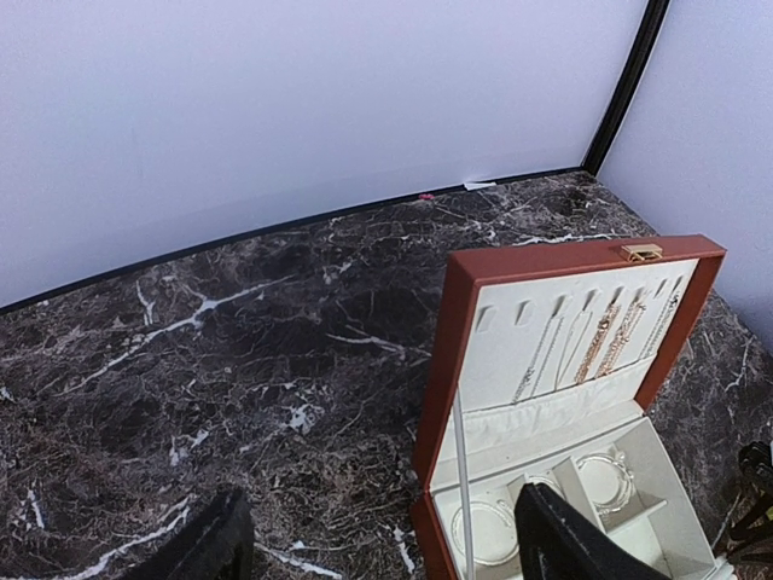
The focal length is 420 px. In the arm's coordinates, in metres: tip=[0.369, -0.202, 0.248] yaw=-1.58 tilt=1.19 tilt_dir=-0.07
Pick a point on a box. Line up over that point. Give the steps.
Box: at (559, 338)
Going straight down, the gripper lands at: (339, 577)
Error right in the picture: about 0.124 m
Error up in the picture: about 0.120 m
Picture right, in the arm's axes = (cos(yaw), sin(yaw)) = (cos(-1.58), sin(-1.58)) = (-0.009, -1.000)
Picture up, in the arm's axes = (-sin(yaw), cos(yaw)) = (1.000, -0.009)
Move = error right * picture right + error up * picture up = 0.124 * (-0.009, -1.000) + 0.120 * (1.000, -0.009) = (0.119, -0.125) m
Goal = tip + move = (0.369, -0.202) + (0.119, -0.125) = (0.488, -0.327) m
Distance to move = sqrt(0.119^2 + (-0.125)^2) = 0.173 m
Lined up to begin with (within 0.02 m)? 0.173 >= 0.02, so no
